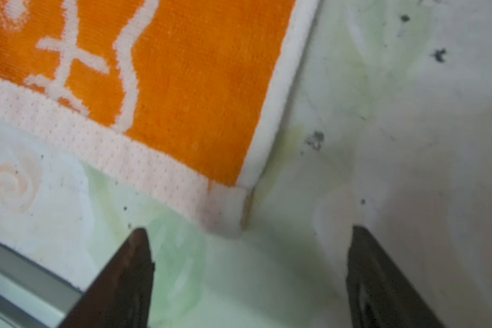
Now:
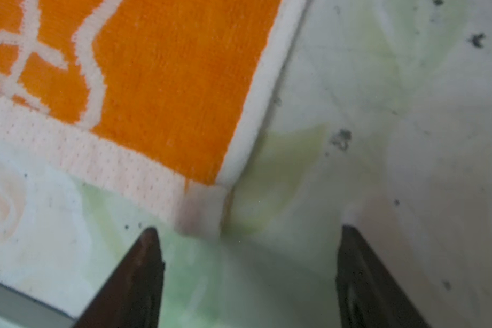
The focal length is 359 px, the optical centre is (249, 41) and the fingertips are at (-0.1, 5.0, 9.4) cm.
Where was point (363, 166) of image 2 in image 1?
[334, 166]
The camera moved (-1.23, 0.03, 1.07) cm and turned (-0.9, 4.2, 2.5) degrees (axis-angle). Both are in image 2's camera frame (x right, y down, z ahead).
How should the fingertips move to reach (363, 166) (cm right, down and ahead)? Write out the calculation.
In image 1: (334, 166)
Lens distortion: small
With the camera's turn undone = (334, 166) rotated by (0.9, -4.2, -2.5) degrees = (311, 155)
Shift in x = 311 - 363 = -52 px
Pixels from centre = 311 - 249 = 62 px
Depth = (focal length * move right - pixels from centre * move ahead) / shift = (359 * (-1.23) - 62 * 1.07) / (-52) = (-441.57 - 66.34) / (-52) = -507.91 / (-52) = 9.8 cm
Right of the camera ≈ 3.1 cm
Down from the camera ≈ 3.2 cm
From the fingertips = (right, down, depth) - fingertips = (3.1, 3.2, 9.8) - (-0.1, 5.0, 9.4) = (3.2, -1.8, 0.4) cm
Between the fingers? maybe
